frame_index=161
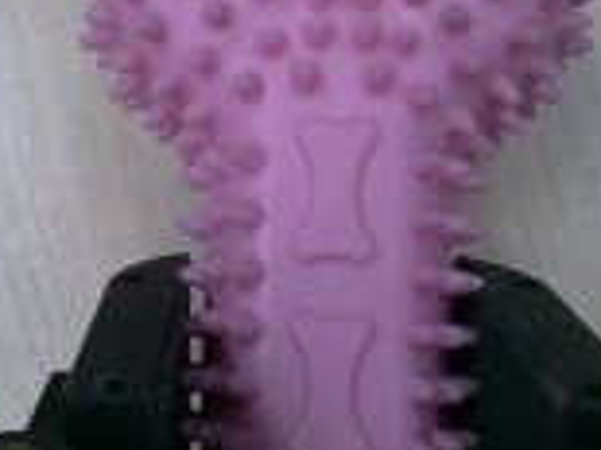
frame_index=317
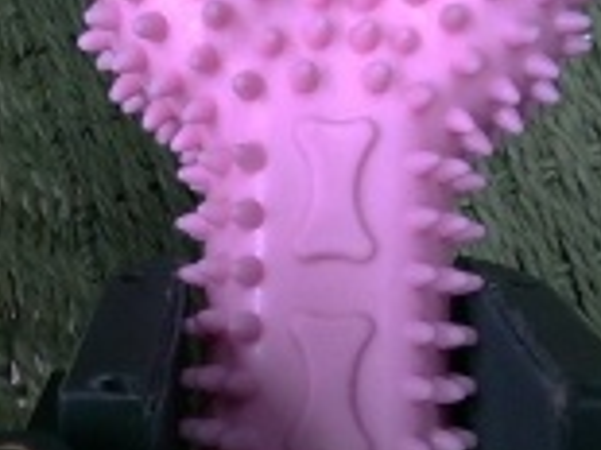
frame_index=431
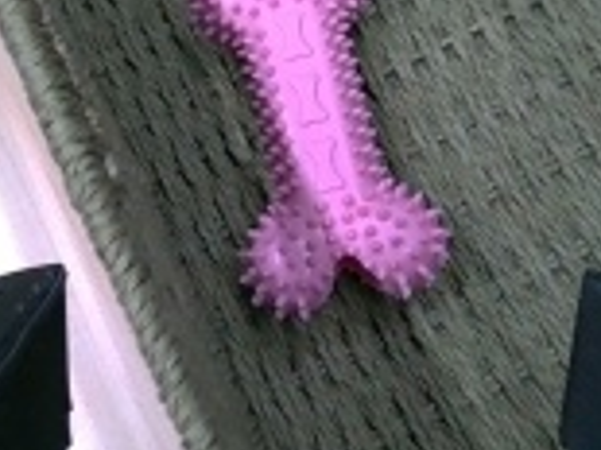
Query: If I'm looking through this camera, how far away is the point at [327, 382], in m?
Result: 0.253
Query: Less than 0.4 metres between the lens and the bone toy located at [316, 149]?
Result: yes
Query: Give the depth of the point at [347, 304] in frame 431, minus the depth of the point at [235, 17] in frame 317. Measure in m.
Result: 0.183
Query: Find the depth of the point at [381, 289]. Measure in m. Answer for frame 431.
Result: 0.248
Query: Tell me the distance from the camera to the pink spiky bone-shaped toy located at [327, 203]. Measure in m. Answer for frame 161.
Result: 0.073
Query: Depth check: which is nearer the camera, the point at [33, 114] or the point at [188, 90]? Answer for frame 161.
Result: point at [188, 90]
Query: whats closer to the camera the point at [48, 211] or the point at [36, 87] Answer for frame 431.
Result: point at [36, 87]
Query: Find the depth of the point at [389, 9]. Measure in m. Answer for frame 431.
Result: 0.282
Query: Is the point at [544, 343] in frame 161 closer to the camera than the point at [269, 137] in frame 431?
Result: yes
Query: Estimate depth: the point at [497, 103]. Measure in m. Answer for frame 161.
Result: 0.078
